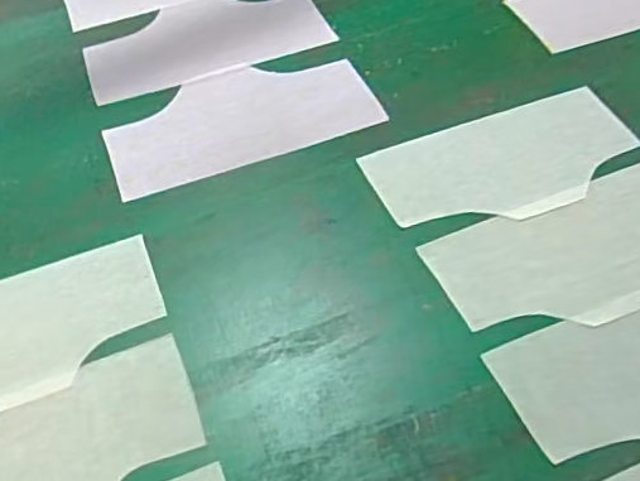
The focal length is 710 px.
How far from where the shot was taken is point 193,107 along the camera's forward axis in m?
0.822

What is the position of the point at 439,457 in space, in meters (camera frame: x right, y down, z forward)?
(0.093, 0.171, 0.594)

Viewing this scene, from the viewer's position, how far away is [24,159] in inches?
30.67

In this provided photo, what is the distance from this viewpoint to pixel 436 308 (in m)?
0.670

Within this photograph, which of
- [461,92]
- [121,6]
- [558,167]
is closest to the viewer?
[558,167]

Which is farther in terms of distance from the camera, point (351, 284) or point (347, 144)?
point (347, 144)

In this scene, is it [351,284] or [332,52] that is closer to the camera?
[351,284]

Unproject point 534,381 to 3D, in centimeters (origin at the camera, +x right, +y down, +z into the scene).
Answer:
(17.8, 11.7, 63.4)

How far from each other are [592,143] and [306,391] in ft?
1.388

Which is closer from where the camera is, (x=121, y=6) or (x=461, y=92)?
(x=461, y=92)

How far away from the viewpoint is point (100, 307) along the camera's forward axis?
66.0cm

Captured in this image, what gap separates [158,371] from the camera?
633 millimetres

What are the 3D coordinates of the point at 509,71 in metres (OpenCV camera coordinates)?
(0.225, -0.203, 0.870)

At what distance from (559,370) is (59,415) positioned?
0.429 m

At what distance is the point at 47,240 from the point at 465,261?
419 millimetres

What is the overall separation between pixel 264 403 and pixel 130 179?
0.297 meters

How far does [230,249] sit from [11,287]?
0.709 ft

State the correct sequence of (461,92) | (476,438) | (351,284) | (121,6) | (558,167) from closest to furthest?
(476,438)
(351,284)
(558,167)
(461,92)
(121,6)

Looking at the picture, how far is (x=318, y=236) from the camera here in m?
0.693

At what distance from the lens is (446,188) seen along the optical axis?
0.759 meters

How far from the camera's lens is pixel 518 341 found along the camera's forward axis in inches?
25.84

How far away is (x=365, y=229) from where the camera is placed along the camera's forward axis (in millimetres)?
715

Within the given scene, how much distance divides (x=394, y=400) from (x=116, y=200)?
35.2cm
